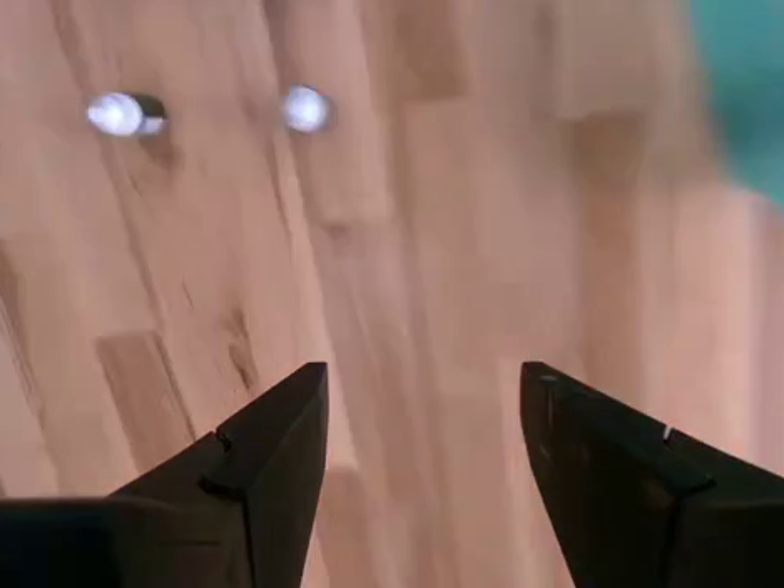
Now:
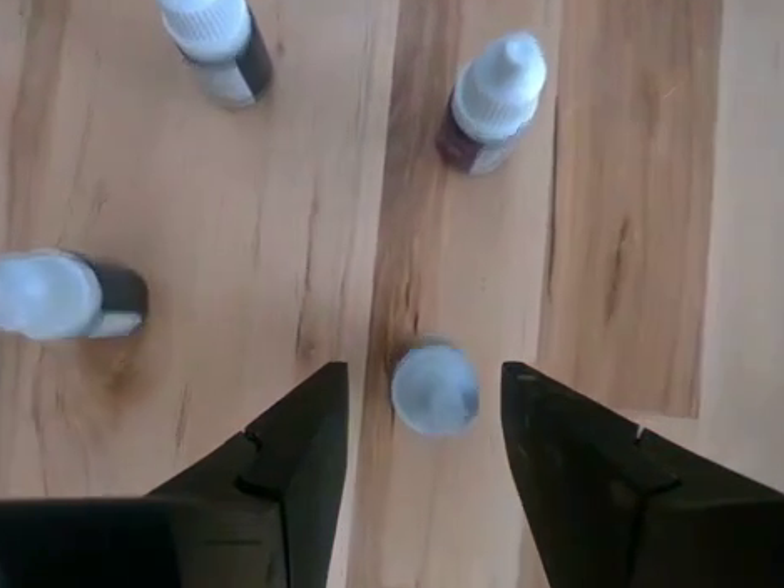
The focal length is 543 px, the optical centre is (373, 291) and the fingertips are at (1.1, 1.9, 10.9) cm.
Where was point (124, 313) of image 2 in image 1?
[155, 118]
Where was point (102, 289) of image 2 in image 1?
[141, 107]
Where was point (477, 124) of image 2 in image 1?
out of view
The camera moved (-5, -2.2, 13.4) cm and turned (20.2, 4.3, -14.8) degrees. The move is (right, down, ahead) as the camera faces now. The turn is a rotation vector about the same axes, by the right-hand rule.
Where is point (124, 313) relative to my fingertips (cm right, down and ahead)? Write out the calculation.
Same point in image 1: (155, 118)
Lens distortion: too large to triangulate
Depth by eye: about 12.7 cm
Right of the camera = (x - centre x) * depth / focal length = (124 - 373) * 12.7 / 543 = -5.8 cm
Down from the camera = (y - centre y) * depth / focal length = (313 - 291) * 12.7 / 543 = 0.5 cm
From the fingertips = (right, down, depth) - fingertips = (-5.8, 0.5, 12.7) - (1.1, 1.9, 10.9) = (-6.9, -1.4, 1.8) cm
Would closing now pinch that exact spot? no
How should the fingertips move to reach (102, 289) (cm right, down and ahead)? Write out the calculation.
Same point in image 1: (141, 107)
Lens distortion: too large to triangulate
Depth by eye: about 11.6 cm
Right of the camera = (x - centre x) * depth / focal length = (102 - 373) * 11.6 / 543 = -5.8 cm
Down from the camera = (y - centre y) * depth / focal length = (289 - 291) * 11.6 / 543 = 0.0 cm
From the fingertips = (right, down, depth) - fingertips = (-5.8, 0.0, 11.6) - (1.1, 1.9, 10.9) = (-6.9, -1.9, 0.7) cm
Would closing now pinch that exact spot? no
